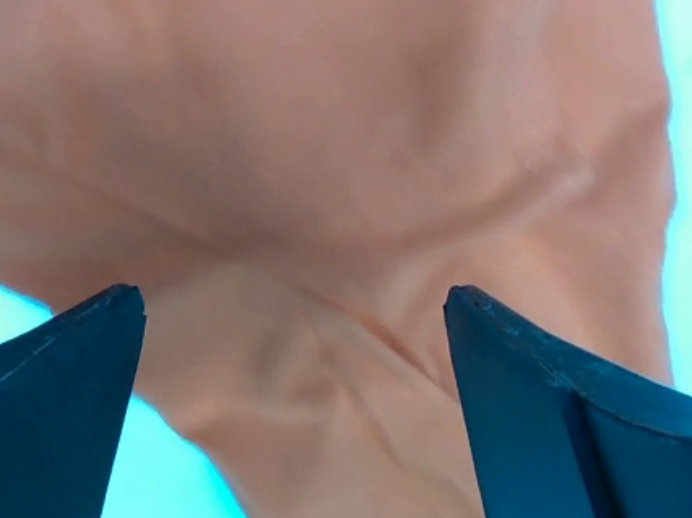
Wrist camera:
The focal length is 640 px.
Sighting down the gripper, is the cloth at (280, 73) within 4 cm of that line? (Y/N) Y
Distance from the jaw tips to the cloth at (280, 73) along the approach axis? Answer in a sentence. In the pointing direction, the distance still to close between the jaws and the cloth at (280, 73) is 5.4 cm.
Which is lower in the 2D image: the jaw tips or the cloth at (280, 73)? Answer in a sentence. The jaw tips are lower in the 2D image.
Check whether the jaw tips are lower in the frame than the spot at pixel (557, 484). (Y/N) N.
